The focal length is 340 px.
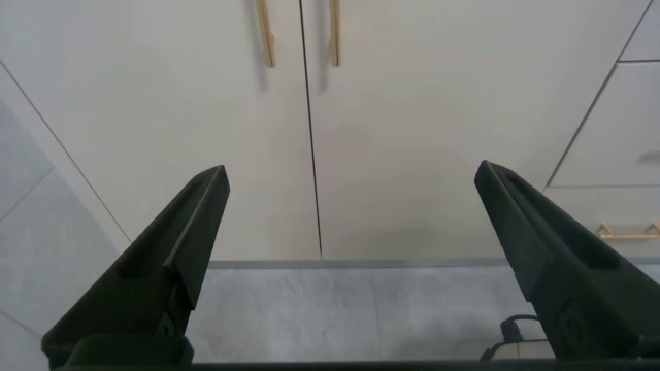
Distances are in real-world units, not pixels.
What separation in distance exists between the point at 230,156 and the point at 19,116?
0.295 meters

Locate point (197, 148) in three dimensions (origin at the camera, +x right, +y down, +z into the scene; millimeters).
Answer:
(-196, -60, 510)

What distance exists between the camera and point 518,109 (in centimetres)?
46.9

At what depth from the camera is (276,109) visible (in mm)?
466

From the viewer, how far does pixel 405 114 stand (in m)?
0.473

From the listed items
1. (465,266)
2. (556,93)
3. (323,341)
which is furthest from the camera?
(465,266)

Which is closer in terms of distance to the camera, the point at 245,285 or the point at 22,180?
the point at 22,180

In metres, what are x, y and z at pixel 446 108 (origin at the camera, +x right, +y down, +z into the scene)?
(0.166, -0.111, 0.467)

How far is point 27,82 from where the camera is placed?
436mm

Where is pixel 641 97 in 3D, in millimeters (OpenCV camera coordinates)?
(438, -126, 459)

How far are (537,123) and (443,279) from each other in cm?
42.1

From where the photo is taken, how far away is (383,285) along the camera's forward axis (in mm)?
763

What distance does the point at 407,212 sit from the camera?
2.001 ft

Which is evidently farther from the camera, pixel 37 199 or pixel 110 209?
pixel 110 209

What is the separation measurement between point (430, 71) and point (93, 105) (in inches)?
17.95

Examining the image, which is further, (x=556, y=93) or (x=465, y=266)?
(x=465, y=266)

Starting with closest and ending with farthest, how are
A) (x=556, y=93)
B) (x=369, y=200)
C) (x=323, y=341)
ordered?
(x=556, y=93)
(x=369, y=200)
(x=323, y=341)

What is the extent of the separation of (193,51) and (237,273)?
1.742ft

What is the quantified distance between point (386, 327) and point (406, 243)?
0.182 m

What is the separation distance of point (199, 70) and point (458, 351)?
669mm

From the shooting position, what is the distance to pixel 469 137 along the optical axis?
49.9 cm

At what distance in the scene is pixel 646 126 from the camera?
1.610 feet

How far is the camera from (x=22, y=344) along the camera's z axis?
0.489m
